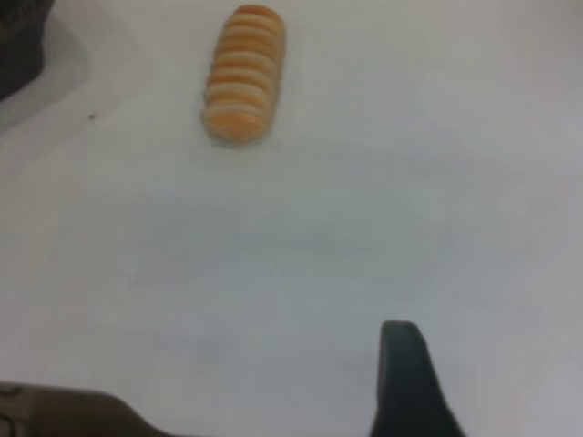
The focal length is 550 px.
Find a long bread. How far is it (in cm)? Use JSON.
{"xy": [243, 74], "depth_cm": 49.0}
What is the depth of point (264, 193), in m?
0.483
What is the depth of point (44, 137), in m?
0.506
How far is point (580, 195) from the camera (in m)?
0.485
